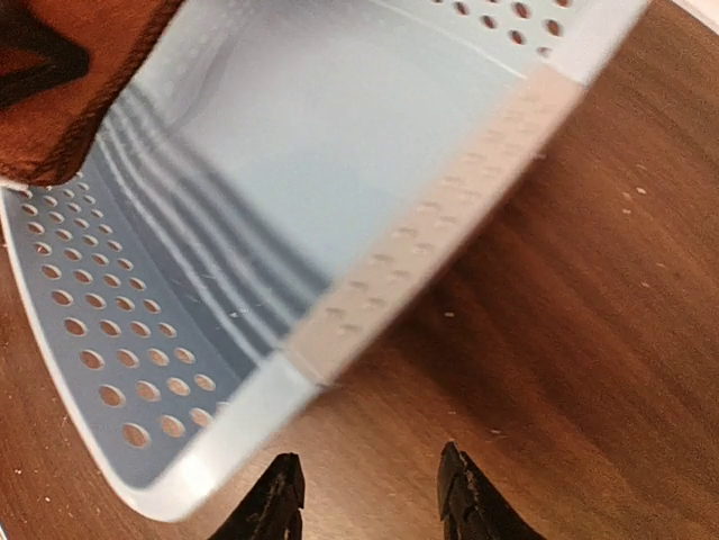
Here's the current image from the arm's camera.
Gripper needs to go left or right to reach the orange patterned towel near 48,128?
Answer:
left
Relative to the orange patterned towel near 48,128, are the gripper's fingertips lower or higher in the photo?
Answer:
lower
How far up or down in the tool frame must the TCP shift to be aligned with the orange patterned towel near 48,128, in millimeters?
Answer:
94 mm up
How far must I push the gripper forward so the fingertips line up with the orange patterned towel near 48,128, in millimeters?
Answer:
55 mm
